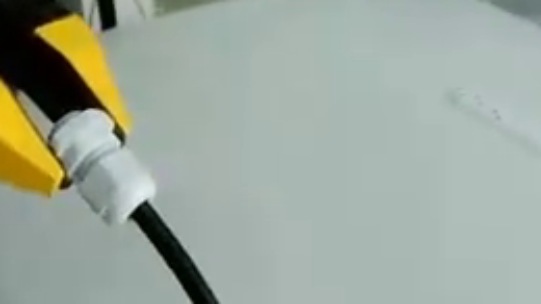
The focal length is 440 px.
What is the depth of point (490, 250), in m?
0.312
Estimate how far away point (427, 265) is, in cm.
30.3
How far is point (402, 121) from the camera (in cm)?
45.8
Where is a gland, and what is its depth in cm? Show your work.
Location: (92, 161)
Opposite edges: (71, 185), (126, 147)
Apparent size = √((126 - 71)² + (185 - 147)²) = 67 px
Real size ≈ 1.8 cm
Distance from the camera = focal length × real size / apparent size = 440 × 1.8 / 67 = 11.8 cm
